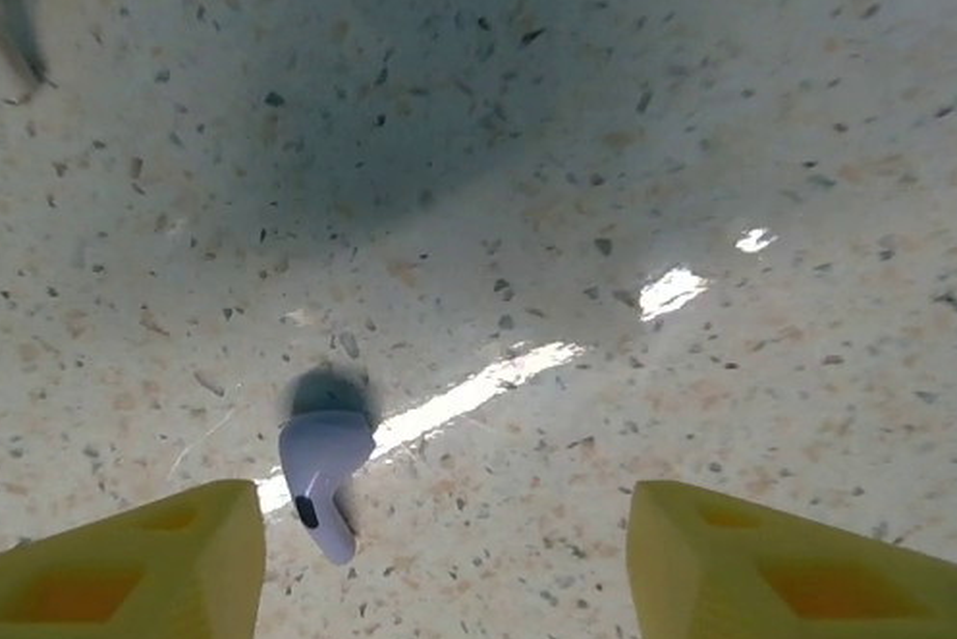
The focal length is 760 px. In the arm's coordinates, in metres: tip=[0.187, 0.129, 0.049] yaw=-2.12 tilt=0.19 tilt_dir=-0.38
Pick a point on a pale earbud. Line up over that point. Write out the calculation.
Pale earbud: at (323, 444)
Going straight down, the gripper lands at: (451, 376)
Error right in the picture ≈ -0.021 m
Error up in the picture ≈ -0.007 m
Picture right, in the arm's axes = (cos(yaw), sin(yaw)) = (cos(-2.12), sin(-2.12)) = (-0.522, -0.853)
Picture up, in the arm's axes = (-sin(yaw), cos(yaw)) = (0.853, -0.522)
Move = error right · picture right + error up · picture up = -0.021 · (-0.522, -0.853) + (-0.007) · (0.853, -0.522) = (0.005, 0.022) m
Target = tip + move = (0.187, 0.129) + (0.005, 0.022) = (0.192, 0.151) m
Distance to move = √(0.005² + 0.022²) = 0.023 m
Lined up before the move (within 0.02 m)? 0.023 ≥ 0.02, so no
